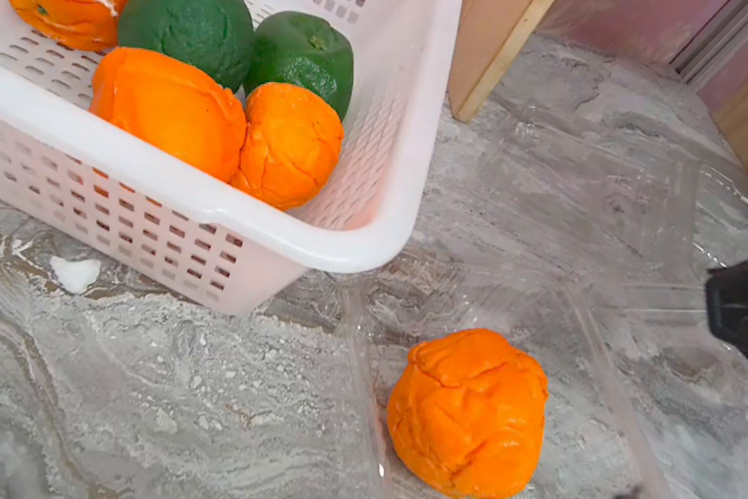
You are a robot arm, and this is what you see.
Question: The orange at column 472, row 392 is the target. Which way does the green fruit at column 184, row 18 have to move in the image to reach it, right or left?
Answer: right

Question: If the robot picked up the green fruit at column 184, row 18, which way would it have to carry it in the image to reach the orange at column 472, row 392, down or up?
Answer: down

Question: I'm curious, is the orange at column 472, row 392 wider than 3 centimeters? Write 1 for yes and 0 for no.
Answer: 1

